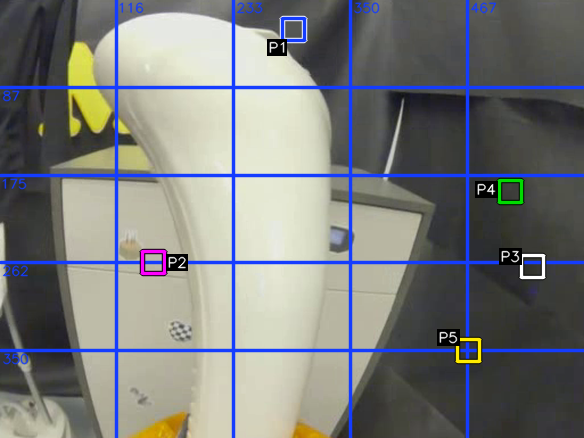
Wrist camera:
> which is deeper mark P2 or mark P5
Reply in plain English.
Ranking mark P2 and mark P5 by depth, the farther comes out as mark P5.
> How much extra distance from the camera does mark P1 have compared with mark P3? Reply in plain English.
The distance from the camera to mark P1 exceeds that to mark P3 by 0.293 m.
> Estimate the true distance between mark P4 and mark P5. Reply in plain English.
Mark P4 and mark P5 are 0.423 m apart.
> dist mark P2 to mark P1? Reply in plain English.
The distance separating mark P2 and mark P1 is roughly 0.847 m.
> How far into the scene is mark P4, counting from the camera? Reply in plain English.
Mark P4 sits 0.676 m from the camera.
